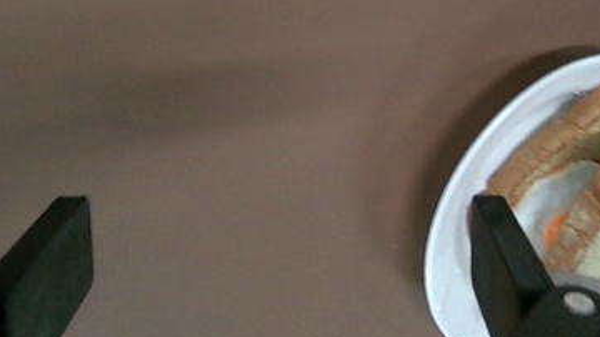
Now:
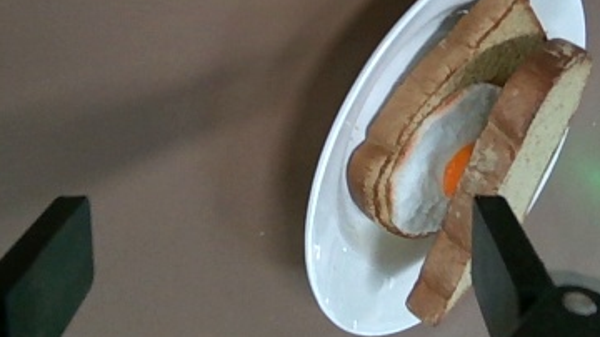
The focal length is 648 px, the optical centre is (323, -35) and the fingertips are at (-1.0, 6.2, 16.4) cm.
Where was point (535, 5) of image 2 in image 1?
out of view
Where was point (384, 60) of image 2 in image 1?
[504, 127]
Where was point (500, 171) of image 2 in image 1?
[590, 231]
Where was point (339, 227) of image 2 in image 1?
[454, 256]
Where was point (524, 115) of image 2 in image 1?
out of view
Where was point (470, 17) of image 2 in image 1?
[583, 104]
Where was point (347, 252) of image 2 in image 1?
[459, 280]
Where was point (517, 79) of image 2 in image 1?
out of view
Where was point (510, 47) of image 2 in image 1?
out of view
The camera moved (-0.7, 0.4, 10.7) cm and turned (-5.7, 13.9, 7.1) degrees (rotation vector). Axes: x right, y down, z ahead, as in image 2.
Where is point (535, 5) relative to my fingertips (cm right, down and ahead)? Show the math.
Same point in image 1: out of view, so can't triangulate
Depth ≈ 35.7 cm
Right of the camera = (x − centre x) × depth ÷ focal length = (535 − 323) × 35.7 ÷ 648 = 11.7 cm
Down from the camera = (y − centre y) × depth ÷ focal length = (5 − (-35)) × 35.7 ÷ 648 = 2.2 cm
From the fingertips = (right, down, depth) − fingertips = (11.7, 2.2, 35.7) − (-1.0, 6.2, 16.4) = (12.7, -4.0, 19.3) cm
Is that point where the fingertips would close? no
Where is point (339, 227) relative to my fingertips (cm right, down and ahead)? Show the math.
Same point in image 1: (454, 256)
Lens distortion: small
Without the rotation = (454, 256) rotated by (5.7, -13.9, -7.1) degrees = (322, 168)
Disparity in y = 168 − 227 = -59 px
Pixels from centre = 168 − (-35) = 203 px
Depth = (focal length × move down − pixels from centre × move ahead) ÷ disparity = (648 × 0.4 − 203 × 10.7) ÷ (-59) = (259.2 − 2172.1) ÷ (-59) = -1912.9 ÷ (-59) = 32.4 cm
Right of the camera = (x − centre x) × depth ÷ focal length = (339 − 323) × 32.4 ÷ 648 = 0.8 cm
Down from the camera = (y − centre y) × depth ÷ focal length = (227 − (-35)) × 32.4 ÷ 648 = 13.1 cm
From the fingertips = (right, down, depth) − fingertips = (0.8, 13.1, 32.4) − (-1.0, 6.2, 16.4) = (1.8, 6.9, 16.0) cm
Is that point where the fingertips would close? no
